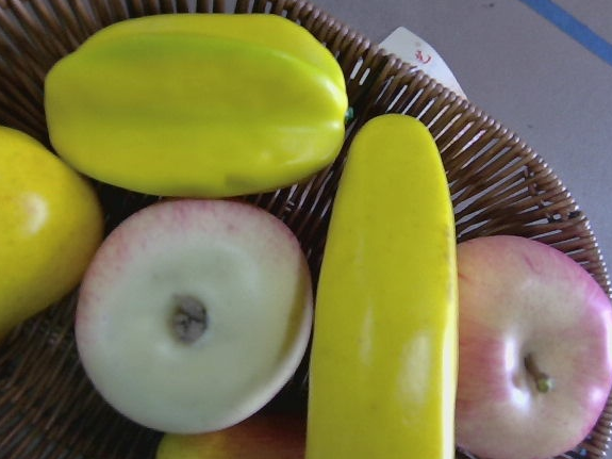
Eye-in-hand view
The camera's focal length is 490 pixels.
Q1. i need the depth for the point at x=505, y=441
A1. Depth: 16.1 centimeters.

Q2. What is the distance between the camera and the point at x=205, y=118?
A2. It's roughly 15.1 centimeters from the lens.

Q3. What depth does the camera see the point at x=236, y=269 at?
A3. Maybe 14.5 centimeters.

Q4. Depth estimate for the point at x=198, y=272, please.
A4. It's roughly 14.3 centimeters from the lens.

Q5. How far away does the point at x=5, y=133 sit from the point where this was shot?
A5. I'd estimate 14.3 centimeters.

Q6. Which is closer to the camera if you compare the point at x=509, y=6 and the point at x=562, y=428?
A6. Pretty sure it's the point at x=562, y=428.

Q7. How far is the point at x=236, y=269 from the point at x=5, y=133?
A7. Best guess: 7.7 centimeters.

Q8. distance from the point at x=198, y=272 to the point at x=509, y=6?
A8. ~21.5 centimeters

